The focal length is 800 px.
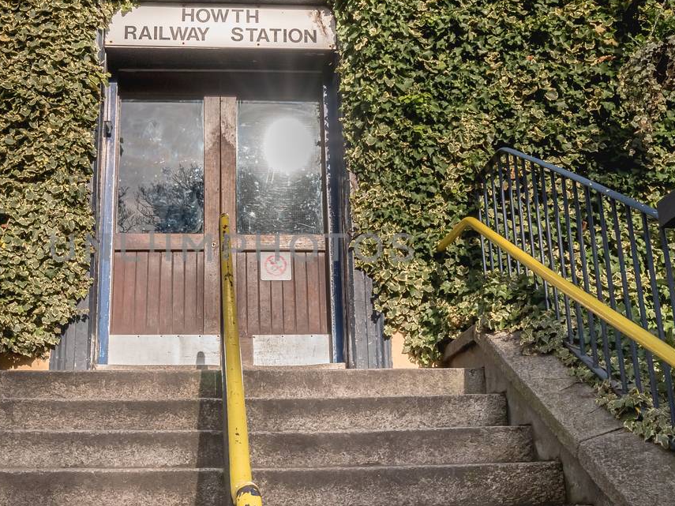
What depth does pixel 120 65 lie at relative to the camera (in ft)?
19.2

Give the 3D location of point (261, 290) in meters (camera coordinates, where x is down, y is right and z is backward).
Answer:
(0.27, -0.56, -5.85)

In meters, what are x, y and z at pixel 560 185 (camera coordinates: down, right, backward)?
(-0.45, 1.44, -5.47)

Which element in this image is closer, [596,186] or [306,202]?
[596,186]

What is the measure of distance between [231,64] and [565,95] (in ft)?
7.85

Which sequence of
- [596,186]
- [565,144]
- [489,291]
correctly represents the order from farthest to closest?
[565,144] > [489,291] > [596,186]

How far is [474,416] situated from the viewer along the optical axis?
4030mm

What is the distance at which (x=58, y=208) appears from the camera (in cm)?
519

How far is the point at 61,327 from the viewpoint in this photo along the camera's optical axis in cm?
513

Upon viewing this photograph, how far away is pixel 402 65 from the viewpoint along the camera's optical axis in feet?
18.6

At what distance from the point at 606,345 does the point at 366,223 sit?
2.20m

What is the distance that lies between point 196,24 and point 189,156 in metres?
0.99

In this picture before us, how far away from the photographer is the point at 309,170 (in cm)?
617

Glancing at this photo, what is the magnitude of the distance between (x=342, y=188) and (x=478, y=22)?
1504 millimetres

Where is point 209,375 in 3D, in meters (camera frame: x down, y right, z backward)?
(0.63, -0.66, -4.07)

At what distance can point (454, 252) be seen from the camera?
5.36m

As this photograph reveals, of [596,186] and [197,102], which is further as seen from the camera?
[197,102]

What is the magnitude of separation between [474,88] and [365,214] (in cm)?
118

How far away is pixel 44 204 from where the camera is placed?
516 centimetres

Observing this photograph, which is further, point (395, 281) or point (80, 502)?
point (395, 281)

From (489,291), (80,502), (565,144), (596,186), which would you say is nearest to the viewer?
(80,502)

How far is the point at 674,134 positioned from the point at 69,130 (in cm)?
411

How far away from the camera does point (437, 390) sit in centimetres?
436
